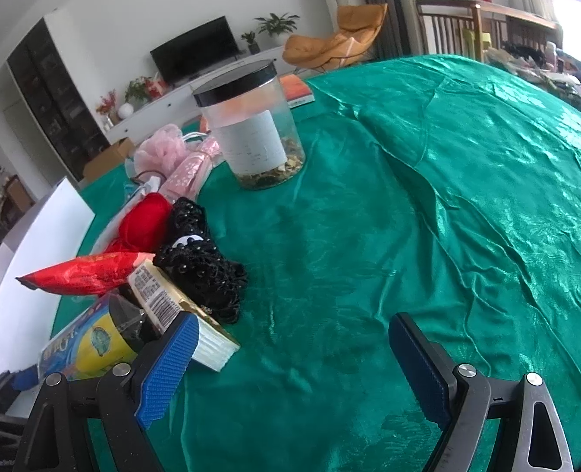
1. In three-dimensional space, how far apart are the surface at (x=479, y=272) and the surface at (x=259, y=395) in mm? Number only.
151
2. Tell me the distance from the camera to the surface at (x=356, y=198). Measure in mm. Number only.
213
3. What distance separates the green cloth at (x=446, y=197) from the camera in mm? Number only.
184
